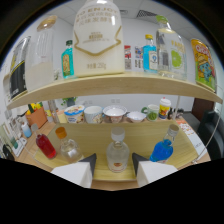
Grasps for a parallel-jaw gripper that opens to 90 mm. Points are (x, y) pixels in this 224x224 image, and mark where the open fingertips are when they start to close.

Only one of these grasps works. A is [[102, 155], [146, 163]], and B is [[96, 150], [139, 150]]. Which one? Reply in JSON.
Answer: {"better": "B", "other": "slips"}

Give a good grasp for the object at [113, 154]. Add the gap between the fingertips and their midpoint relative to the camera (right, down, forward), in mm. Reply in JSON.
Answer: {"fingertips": [[99, 146], [136, 149]], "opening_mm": 56, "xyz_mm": [8, 54, 123]}

